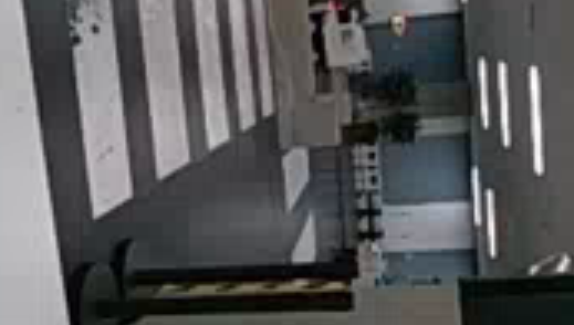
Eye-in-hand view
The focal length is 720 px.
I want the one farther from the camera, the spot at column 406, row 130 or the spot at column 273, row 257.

the spot at column 406, row 130

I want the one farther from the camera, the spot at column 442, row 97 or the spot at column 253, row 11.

the spot at column 442, row 97

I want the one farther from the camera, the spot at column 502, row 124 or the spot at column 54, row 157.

the spot at column 502, row 124

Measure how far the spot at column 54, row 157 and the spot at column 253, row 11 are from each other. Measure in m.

3.77 m

